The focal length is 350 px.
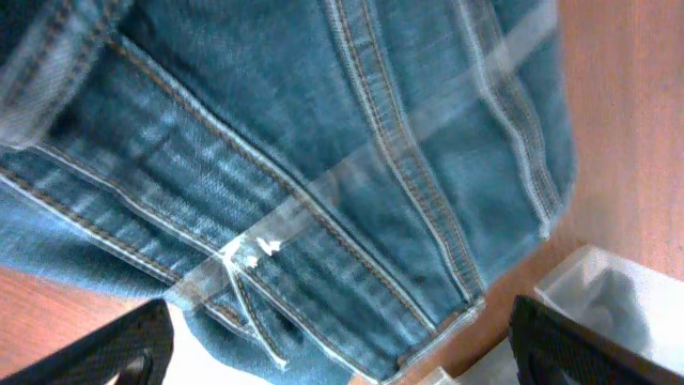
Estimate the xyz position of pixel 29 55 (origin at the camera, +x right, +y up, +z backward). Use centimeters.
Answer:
(-6.9, 3.0, -7.5)

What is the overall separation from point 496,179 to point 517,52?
47 mm

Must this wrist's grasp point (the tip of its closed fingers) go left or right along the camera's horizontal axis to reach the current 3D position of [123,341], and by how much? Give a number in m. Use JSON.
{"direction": "left", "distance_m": 0.047}

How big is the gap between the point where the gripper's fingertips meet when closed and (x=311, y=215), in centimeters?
3.9

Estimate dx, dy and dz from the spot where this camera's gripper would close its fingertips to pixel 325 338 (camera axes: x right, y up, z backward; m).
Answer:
(-0.006, -0.025, -0.045)

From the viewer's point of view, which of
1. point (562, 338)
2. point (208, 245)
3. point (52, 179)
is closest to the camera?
point (562, 338)

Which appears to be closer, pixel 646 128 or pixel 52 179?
pixel 52 179

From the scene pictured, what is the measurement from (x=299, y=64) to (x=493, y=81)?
0.068 m

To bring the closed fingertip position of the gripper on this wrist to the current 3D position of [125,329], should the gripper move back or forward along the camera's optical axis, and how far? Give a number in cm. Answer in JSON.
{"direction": "back", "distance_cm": 1.9}

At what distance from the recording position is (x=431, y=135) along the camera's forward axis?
0.395ft

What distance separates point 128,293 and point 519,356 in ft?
0.423

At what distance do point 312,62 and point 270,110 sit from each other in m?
0.018

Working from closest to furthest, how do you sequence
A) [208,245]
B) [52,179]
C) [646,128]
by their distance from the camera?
[52,179] < [208,245] < [646,128]

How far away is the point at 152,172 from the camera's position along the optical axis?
0.330ft

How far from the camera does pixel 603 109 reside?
0.759 feet

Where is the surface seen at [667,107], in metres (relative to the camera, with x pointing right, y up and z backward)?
(0.245, 0.065, -0.259)

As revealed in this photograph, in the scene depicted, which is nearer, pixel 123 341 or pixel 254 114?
pixel 123 341

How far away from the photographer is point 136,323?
0.080 m

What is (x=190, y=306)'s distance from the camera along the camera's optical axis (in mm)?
137

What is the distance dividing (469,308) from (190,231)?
12.8cm

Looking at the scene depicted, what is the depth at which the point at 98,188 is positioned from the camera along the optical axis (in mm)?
102

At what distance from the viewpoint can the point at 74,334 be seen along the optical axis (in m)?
0.154

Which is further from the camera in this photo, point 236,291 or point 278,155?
point 236,291

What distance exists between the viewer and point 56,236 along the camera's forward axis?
108 millimetres

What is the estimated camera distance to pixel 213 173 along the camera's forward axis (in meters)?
0.106

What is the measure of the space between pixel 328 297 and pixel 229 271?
3.9 cm

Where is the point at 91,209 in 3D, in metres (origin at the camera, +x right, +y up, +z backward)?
(-0.076, -0.005, -0.105)
